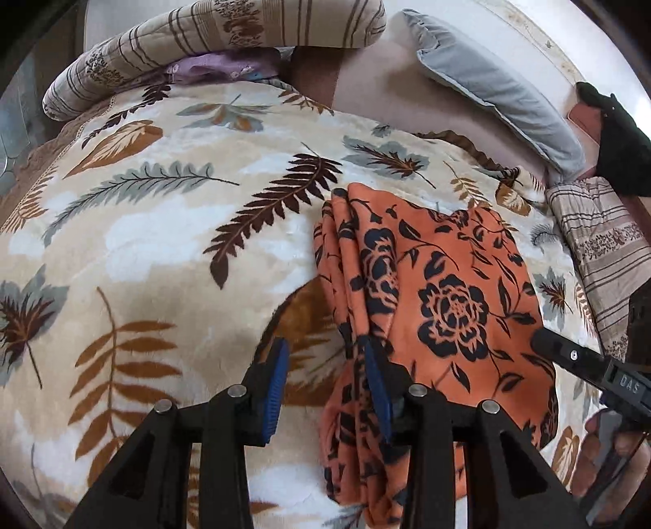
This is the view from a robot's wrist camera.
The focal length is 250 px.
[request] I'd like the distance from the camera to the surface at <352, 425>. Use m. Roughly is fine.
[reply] 0.12 m.
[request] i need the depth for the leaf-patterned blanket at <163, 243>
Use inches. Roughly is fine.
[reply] 7 in.
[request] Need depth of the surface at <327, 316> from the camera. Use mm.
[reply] 190 mm.
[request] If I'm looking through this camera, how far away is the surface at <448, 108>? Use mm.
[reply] 391 mm.
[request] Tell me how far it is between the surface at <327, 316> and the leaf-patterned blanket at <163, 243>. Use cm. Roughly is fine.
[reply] 15 cm.
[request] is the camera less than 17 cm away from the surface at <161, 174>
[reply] No.
